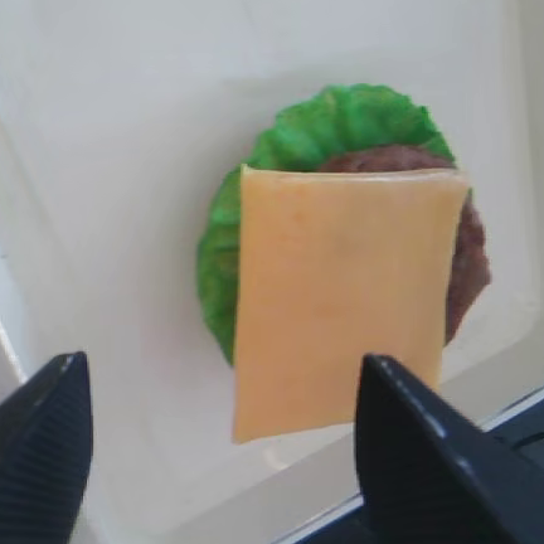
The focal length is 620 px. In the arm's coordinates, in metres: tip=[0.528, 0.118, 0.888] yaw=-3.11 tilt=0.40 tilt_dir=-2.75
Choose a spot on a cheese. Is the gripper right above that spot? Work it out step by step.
Cheese: pixel (340, 297)
Where the gripper would land: (109, 251)
Gap right in the picture ~ 0.062 m
Gap up in the picture ~ -0.009 m
Picture right, in the arm's axes = (cos(yaw), sin(yaw)) = (cos(-3.11), sin(-3.11)) = (-1.000, -0.032)
Picture up, in the arm's axes = (-sin(yaw), cos(yaw)) = (0.032, -1.000)
Move = gap right * picture right + gap up * picture up = 0.062 * (-1.000, -0.032) + (-0.009) * (0.032, -1.000) = (-0.062, 0.007) m
Goal = tip + move = (0.528, 0.118) + (-0.062, 0.007) = (0.466, 0.125) m
Distance to move = sqrt((-0.062)**2 + 0.007**2) = 0.062 m
Lined up (within 0.02 m)? 0.062 >= 0.02, so no
